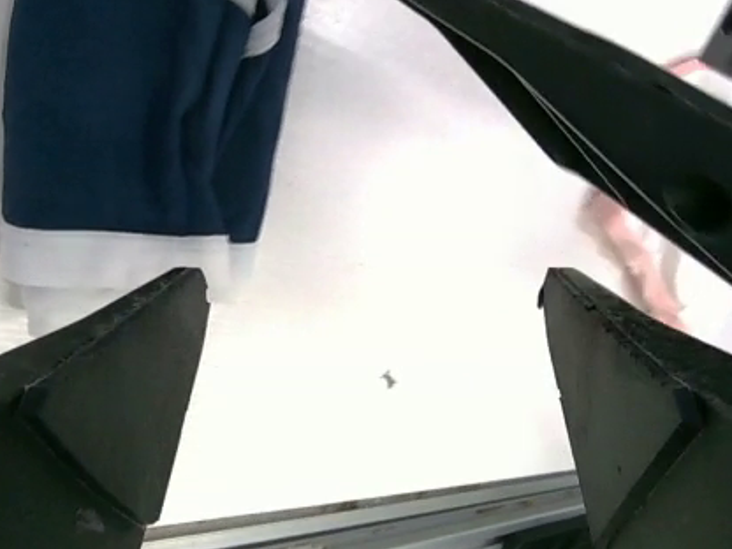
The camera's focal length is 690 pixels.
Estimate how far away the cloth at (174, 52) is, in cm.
19.9
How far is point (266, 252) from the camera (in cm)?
26.9
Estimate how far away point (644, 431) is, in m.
0.090
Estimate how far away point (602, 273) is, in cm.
44.5
